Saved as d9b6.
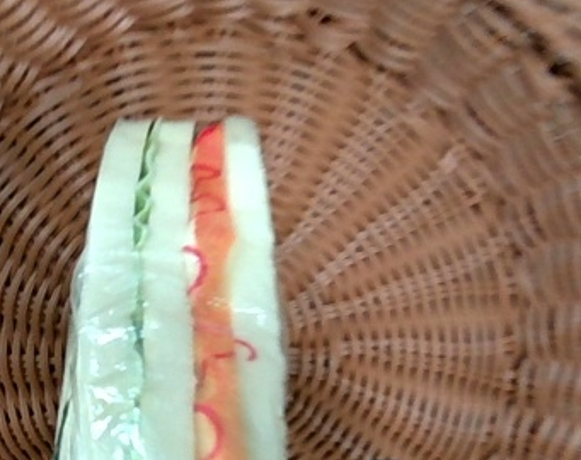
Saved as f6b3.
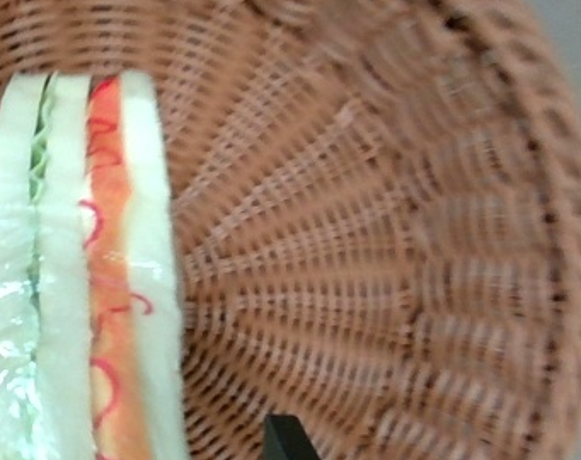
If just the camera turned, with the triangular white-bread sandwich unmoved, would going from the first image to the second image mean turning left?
No.
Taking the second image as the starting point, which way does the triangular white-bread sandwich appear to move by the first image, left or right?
Right.
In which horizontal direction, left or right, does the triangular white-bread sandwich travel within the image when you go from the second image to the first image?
Right.
